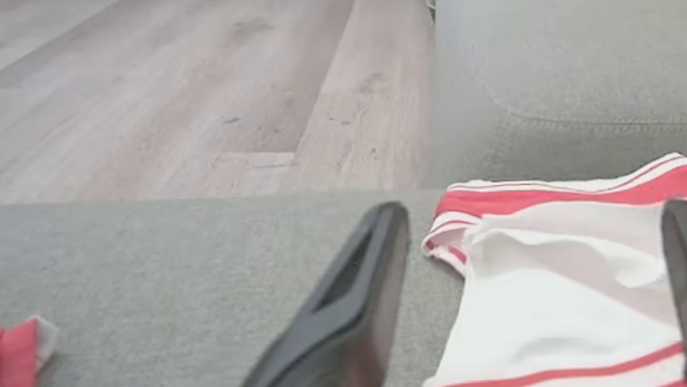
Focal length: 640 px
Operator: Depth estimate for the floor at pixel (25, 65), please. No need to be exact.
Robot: 1703 mm or so.
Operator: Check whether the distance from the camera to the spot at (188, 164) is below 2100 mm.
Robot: Yes
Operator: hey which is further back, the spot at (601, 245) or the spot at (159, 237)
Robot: That's the spot at (159, 237).
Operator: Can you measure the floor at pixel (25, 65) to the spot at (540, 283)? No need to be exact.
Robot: About 1697 mm, straight-line.
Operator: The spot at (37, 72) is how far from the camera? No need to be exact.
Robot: About 1655 mm from the camera.
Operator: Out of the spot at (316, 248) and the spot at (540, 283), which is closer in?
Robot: The spot at (540, 283) is in front.
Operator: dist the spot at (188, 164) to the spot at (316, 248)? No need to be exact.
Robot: My estimate is 939 mm.
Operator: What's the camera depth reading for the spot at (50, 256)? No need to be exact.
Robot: It's 336 mm away.
